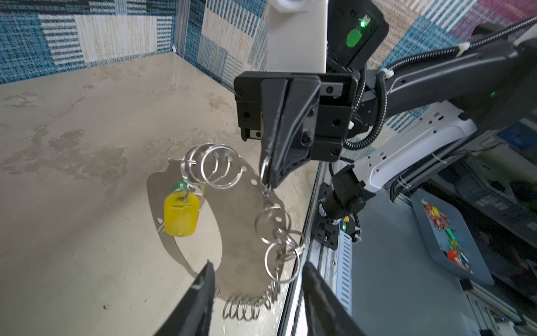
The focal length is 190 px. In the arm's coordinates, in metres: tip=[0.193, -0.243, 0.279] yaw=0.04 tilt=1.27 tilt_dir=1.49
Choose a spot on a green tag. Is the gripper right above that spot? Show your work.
Green tag: at (355, 35)
Going straight down, the gripper lands at: (188, 331)
Gap right in the image ≈ 0.075 m
Gap up in the image ≈ 0.185 m
Image right, in the arm's axes = (cos(yaw), sin(yaw)) = (cos(0.04), sin(0.04)) = (0.999, 0.040)
Image up, in the arm's axes = (-sin(yaw), cos(yaw)) = (-0.040, 0.999)
Move = gap right × image right + gap up × image up = 0.075 × (0.999, 0.040) + 0.185 × (-0.040, 0.999) = (0.068, 0.188) m
Goal = tip + move = (0.193, -0.243) + (0.068, 0.188) = (0.261, -0.055) m
Distance to move = √(0.068² + 0.188²) = 0.200 m
Lined up (within 0.02 m)? 0.200 ≥ 0.02, so no
